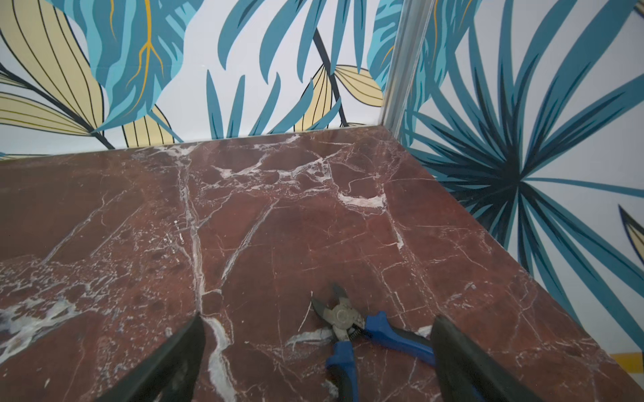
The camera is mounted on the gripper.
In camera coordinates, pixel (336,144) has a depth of 41.1 centimetres.
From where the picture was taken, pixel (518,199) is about 28.0 centimetres away.
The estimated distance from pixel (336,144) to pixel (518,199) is 26.7 centimetres.
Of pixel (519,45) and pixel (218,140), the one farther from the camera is pixel (218,140).
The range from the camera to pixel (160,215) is 27.2 centimetres.
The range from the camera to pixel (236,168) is 34.6 centimetres.
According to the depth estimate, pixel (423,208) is 30.2 centimetres from the camera.
